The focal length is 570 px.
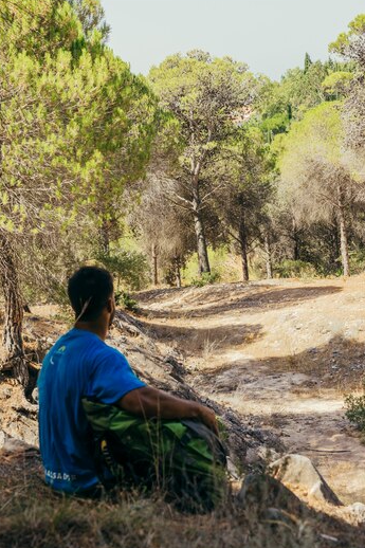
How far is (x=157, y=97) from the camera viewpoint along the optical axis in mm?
17489

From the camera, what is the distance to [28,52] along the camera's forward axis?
762 centimetres

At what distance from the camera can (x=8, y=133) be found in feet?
22.4

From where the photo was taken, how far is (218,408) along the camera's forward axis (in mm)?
9203

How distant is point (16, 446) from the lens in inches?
198

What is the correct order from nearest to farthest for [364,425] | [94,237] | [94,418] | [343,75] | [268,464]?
[94,418]
[268,464]
[364,425]
[94,237]
[343,75]

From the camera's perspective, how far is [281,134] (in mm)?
39513

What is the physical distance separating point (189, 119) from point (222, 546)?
2443 centimetres

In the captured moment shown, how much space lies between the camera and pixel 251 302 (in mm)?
20071

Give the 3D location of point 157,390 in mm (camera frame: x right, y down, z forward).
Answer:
(-129, 595, 2924)

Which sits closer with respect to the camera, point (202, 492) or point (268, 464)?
point (202, 492)

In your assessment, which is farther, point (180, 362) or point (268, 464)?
point (180, 362)

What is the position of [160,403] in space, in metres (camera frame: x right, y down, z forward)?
(-0.11, 0.65, 2.89)

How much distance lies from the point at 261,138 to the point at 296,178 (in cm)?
338

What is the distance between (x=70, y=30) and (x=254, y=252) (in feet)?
96.9

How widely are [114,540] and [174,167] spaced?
20.3 metres

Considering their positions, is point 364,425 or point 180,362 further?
point 180,362

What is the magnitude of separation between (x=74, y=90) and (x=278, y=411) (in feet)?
21.5

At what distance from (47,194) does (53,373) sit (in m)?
4.54

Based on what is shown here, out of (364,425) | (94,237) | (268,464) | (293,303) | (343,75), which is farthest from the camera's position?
(343,75)

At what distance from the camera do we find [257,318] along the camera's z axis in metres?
17.1

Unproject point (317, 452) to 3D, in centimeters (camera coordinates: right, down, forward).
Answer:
(192, 252, 815)

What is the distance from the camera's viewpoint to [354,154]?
23497mm
